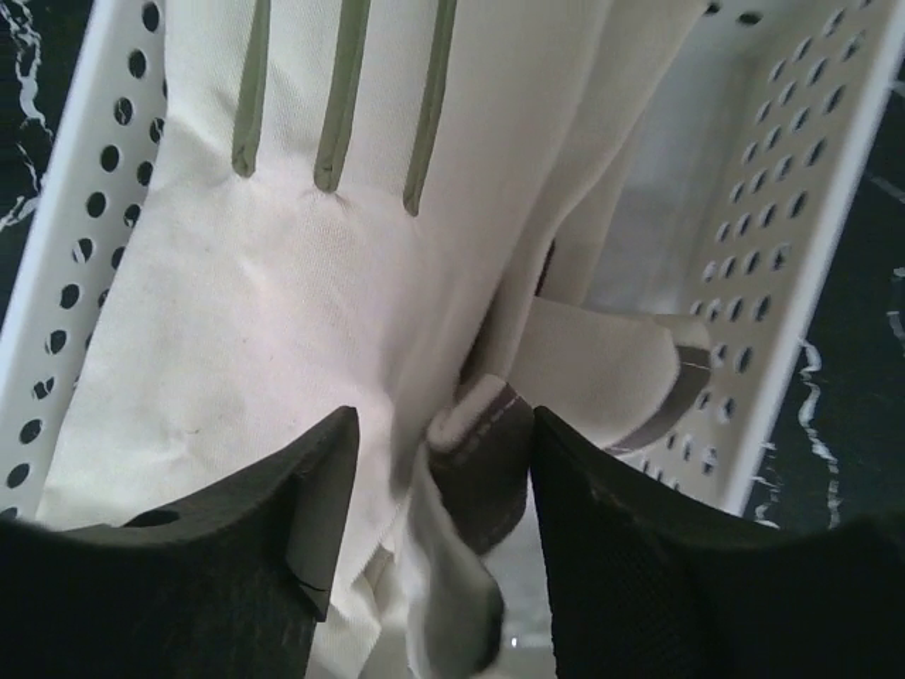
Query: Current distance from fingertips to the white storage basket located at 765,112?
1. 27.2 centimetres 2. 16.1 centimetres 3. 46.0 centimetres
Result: 2. 16.1 centimetres
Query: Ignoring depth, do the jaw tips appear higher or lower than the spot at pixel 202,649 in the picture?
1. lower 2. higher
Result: 2. higher
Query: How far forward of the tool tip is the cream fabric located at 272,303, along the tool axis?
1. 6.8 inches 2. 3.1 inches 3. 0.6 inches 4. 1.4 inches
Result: 4. 1.4 inches
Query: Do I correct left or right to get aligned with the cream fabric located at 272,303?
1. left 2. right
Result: 1. left
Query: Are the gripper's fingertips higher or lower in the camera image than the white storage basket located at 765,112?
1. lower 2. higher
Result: 1. lower
